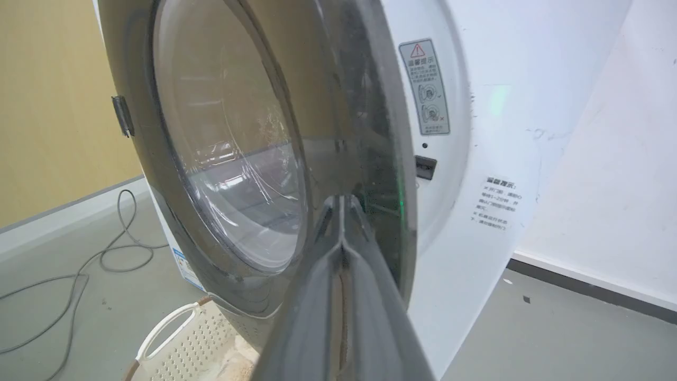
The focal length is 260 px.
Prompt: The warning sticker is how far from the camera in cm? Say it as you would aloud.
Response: twenty-two centimetres

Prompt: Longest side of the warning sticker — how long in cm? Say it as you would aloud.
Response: eight centimetres

